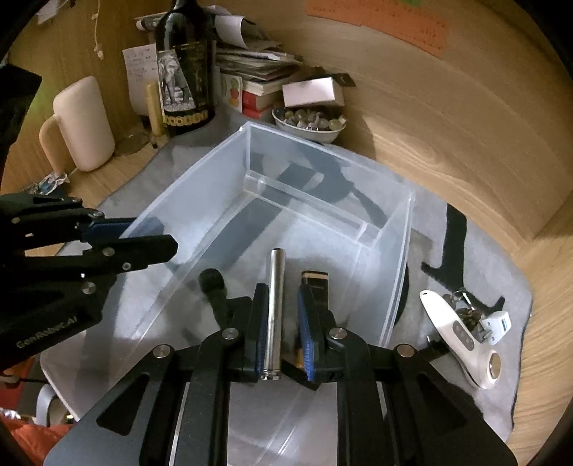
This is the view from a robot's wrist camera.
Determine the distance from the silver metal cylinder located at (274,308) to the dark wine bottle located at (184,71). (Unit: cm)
About 26.9 cm
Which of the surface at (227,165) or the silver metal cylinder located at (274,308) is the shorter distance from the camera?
The silver metal cylinder located at (274,308)
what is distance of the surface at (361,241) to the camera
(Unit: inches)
About 8.4 in
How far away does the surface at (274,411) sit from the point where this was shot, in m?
About 0.124 m
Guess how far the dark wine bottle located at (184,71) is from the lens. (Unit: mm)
About 184 mm
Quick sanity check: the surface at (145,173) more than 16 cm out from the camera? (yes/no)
Yes
